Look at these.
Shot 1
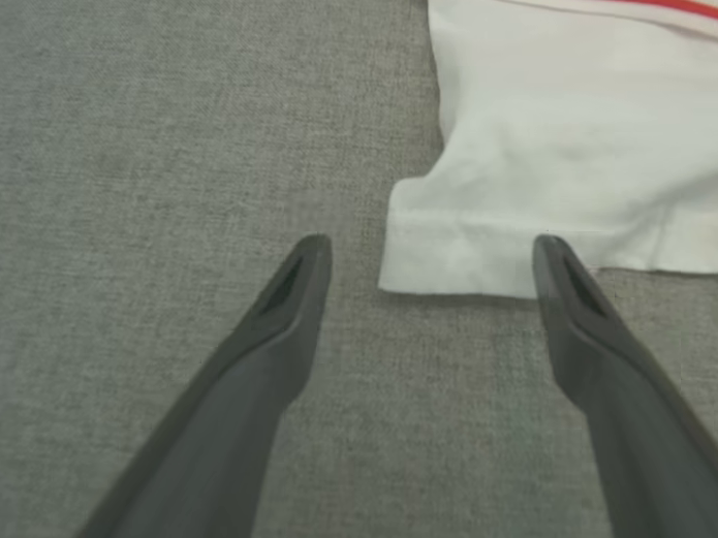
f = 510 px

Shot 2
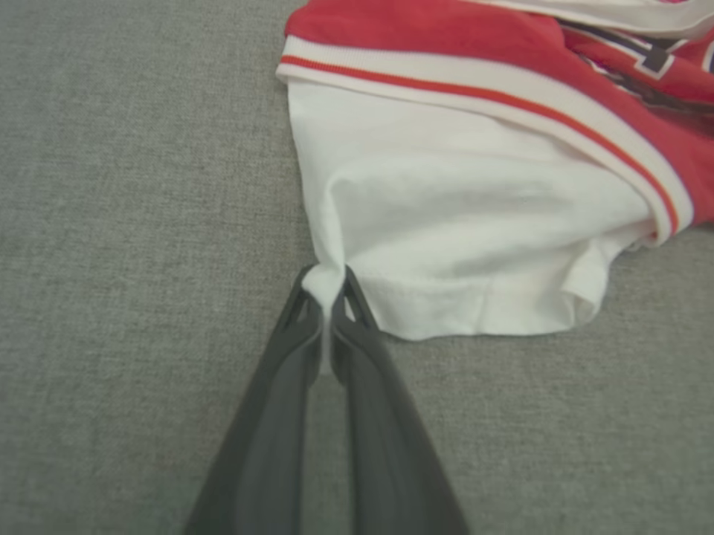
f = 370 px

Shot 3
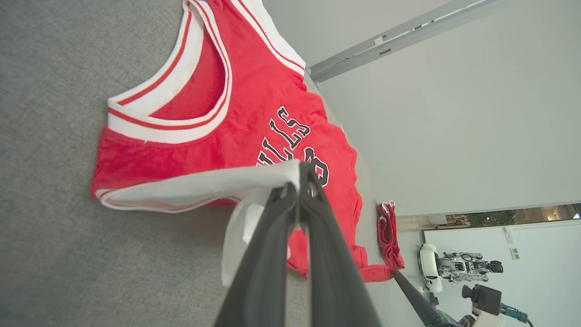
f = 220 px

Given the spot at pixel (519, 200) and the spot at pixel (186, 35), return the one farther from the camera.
the spot at pixel (519, 200)
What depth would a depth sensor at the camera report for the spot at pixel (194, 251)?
18.9cm
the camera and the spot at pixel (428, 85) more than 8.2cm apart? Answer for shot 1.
yes
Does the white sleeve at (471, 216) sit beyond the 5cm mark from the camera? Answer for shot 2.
yes
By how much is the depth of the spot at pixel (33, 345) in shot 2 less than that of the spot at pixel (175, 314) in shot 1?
3.5cm
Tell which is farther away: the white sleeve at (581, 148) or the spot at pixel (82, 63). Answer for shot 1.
the spot at pixel (82, 63)
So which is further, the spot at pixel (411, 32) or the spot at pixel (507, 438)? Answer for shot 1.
the spot at pixel (411, 32)
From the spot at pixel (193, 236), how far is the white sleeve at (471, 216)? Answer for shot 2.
8.4cm
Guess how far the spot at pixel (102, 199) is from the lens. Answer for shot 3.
14.3cm
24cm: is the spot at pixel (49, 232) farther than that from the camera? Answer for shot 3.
no
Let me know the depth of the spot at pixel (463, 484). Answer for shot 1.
10.9cm
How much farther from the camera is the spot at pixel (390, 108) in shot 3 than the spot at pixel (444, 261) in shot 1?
74.5cm
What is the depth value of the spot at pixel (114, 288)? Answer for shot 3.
14.6cm
